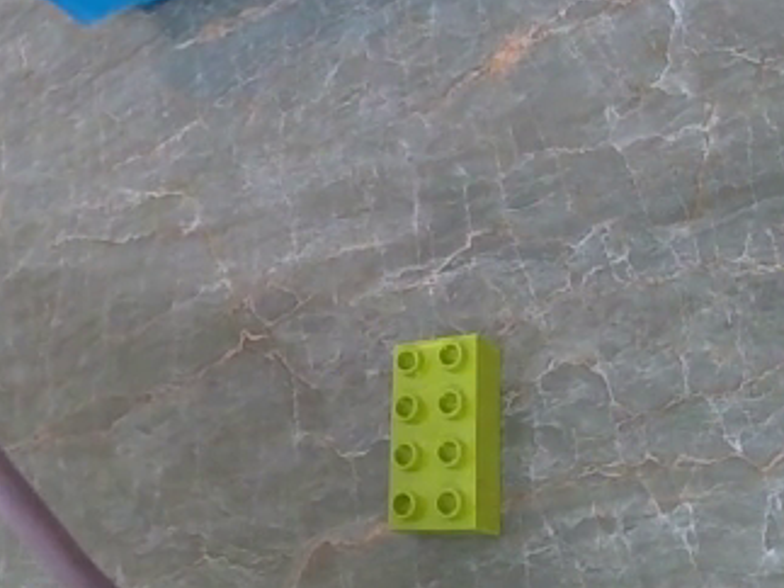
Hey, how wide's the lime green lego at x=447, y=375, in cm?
3.5cm
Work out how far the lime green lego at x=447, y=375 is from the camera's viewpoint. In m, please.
0.313m
